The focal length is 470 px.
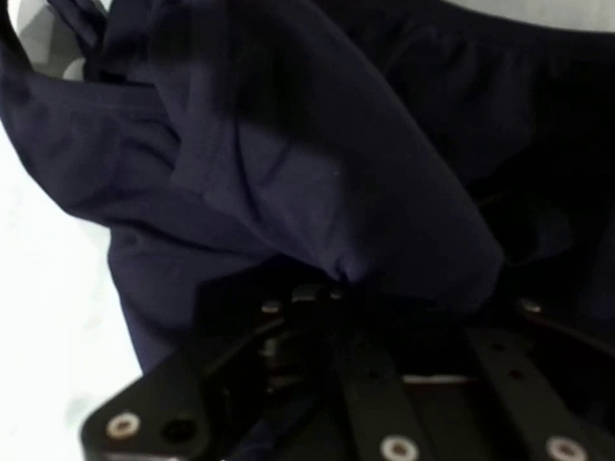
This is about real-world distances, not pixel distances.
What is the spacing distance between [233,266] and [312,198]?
0.045 metres

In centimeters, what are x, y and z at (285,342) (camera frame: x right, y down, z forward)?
(-0.5, 2.4, 9.9)

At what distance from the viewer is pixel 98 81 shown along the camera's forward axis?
16.2 centimetres

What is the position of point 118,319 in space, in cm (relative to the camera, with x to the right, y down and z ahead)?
(-8.3, 3.9, 20.2)

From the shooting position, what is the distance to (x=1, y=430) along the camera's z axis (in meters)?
0.215

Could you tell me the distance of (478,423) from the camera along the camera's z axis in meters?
0.087

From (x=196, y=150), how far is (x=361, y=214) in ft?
0.167

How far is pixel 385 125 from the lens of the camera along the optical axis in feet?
0.411

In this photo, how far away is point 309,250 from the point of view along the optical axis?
0.130 meters

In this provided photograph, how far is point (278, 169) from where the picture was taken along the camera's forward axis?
0.127 meters

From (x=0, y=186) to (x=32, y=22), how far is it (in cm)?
6.7

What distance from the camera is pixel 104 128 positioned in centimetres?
14.9

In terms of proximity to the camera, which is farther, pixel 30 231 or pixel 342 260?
pixel 30 231

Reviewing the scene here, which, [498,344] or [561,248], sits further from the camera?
[561,248]

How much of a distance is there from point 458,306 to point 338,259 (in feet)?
0.102

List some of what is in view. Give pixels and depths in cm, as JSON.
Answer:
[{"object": "cloth", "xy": [148, 192], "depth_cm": 15.6}]

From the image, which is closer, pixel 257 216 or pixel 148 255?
pixel 257 216

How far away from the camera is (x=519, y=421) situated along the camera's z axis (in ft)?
0.259
